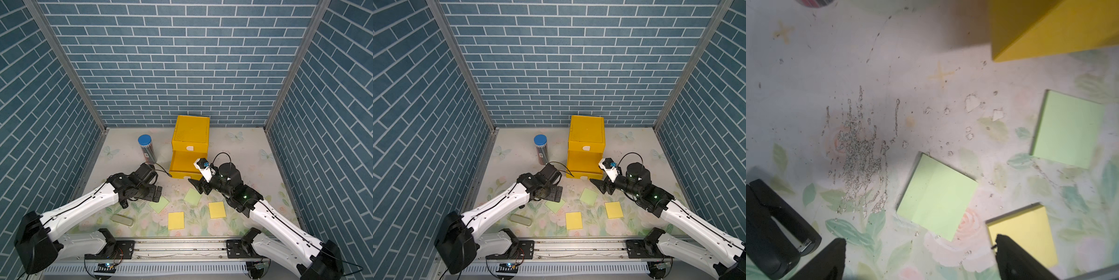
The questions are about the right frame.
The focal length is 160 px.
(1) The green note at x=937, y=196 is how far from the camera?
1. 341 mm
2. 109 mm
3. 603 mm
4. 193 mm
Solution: 4
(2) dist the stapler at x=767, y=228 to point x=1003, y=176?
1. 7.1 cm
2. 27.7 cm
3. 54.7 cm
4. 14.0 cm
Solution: 2
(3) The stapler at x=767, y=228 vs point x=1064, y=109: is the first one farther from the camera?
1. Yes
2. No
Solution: 2
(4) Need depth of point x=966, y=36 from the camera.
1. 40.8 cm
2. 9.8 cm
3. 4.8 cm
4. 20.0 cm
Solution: 4
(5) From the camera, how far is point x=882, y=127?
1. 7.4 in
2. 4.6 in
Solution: 1
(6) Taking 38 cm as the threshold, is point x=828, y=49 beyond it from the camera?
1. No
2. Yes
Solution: 1
